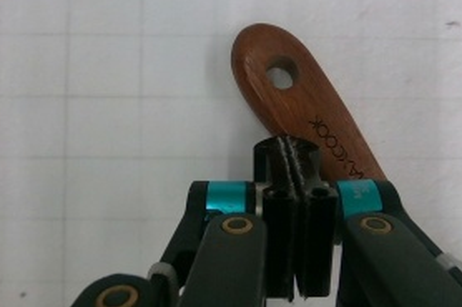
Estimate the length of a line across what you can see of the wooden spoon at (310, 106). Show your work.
Real size ≈ 2.0 cm
Endpoints: (272, 132), (334, 91)
Size in the image = √((334 - 272)² + (132 - 91)²) = 74 px
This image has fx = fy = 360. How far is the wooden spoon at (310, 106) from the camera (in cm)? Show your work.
Depth = focal length × real size / size in the image = 360 × 2.0 / 74 = 9.7 cm
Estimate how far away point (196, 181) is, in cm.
7.6
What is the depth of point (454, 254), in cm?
11.6
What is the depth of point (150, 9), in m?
0.117
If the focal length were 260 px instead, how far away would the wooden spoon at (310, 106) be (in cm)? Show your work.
Depth = focal length × real size / size in the image = 260 × 2.0 / 74 = 7.0 cm
